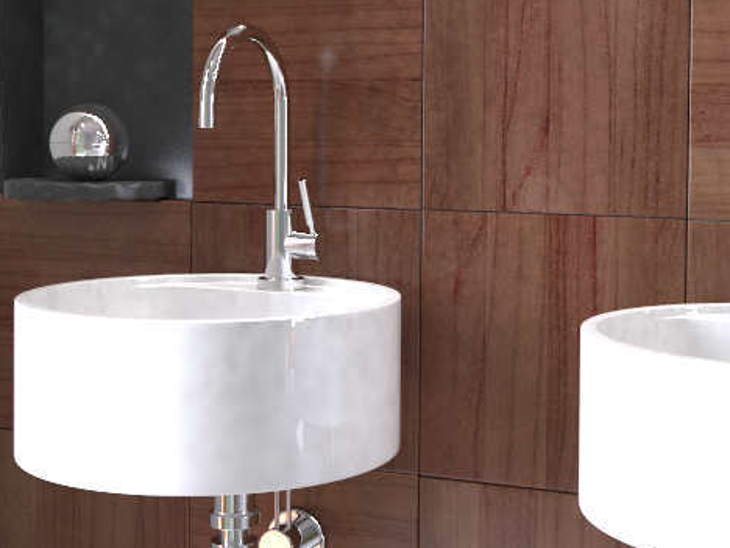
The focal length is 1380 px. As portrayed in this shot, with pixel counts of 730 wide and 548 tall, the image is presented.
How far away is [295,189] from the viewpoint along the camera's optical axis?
1.71 metres

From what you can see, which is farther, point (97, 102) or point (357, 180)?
point (97, 102)

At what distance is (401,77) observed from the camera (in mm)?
1632

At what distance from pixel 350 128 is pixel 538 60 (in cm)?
25

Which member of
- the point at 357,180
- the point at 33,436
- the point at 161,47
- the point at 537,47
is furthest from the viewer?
the point at 161,47

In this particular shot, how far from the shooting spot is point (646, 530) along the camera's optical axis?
117 cm

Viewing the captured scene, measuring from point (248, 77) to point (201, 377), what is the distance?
1.70 ft

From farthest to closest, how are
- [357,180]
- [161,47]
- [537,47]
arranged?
1. [161,47]
2. [357,180]
3. [537,47]

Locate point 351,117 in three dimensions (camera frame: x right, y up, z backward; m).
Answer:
(-0.02, 0.19, -1.67)

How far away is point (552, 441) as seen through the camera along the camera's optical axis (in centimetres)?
160

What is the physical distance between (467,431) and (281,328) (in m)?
0.38

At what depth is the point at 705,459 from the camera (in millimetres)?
1117

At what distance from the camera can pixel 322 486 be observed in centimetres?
173

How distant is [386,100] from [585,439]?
551mm

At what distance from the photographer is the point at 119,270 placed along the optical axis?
1825mm

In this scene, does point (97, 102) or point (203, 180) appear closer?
point (203, 180)

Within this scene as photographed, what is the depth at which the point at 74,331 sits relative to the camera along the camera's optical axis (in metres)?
1.36

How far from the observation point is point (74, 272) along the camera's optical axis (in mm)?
1856

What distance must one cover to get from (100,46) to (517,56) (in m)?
0.67

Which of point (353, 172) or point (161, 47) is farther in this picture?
point (161, 47)

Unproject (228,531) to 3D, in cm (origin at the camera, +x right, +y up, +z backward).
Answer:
(-15, -29, -159)

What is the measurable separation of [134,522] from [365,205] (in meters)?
0.53

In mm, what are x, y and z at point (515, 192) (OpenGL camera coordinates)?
(174, 94, -1588)
